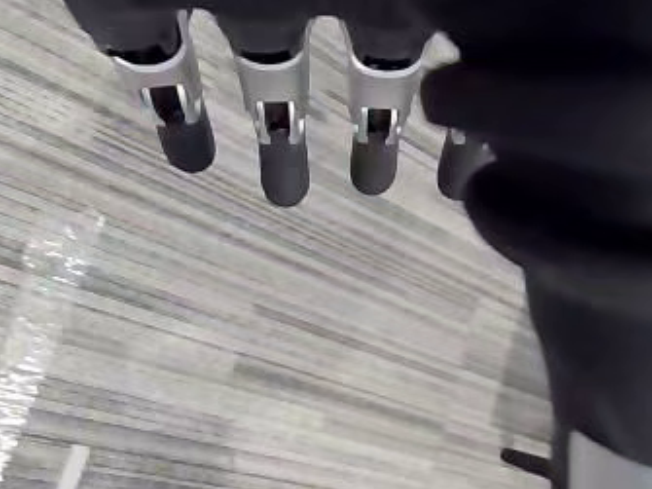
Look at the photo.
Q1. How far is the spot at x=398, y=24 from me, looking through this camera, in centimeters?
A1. Approx. 10.3 cm.

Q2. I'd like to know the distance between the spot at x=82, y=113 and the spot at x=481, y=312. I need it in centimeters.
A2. Approx. 55.9 cm.

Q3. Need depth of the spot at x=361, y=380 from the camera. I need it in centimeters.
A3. Approx. 71.4 cm.

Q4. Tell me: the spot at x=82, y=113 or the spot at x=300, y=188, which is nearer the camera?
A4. The spot at x=300, y=188.

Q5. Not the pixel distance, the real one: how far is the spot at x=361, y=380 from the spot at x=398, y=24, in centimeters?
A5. Approx. 64.6 cm.

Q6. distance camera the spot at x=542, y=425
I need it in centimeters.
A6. Approx. 88.8 cm.

